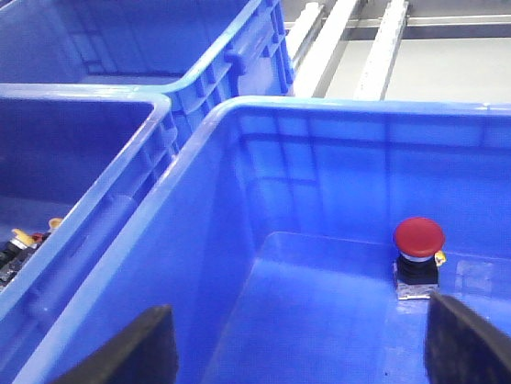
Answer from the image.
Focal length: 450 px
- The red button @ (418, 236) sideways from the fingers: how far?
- Maybe 96 mm right.
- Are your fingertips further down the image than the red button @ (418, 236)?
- Yes.
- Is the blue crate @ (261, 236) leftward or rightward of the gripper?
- I'm going with left.
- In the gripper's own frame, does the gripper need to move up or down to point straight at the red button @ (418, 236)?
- To aim directly at the red button @ (418, 236), the end effector must shift, in its own frame, down.
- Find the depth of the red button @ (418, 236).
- 345 mm.
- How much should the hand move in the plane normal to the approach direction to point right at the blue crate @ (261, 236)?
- It's 32 mm left and 113 mm down in the gripper's frame.
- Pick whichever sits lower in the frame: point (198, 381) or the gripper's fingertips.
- Point (198, 381) is lower in the frame.
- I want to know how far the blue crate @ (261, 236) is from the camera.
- Somewhere near 453 mm.
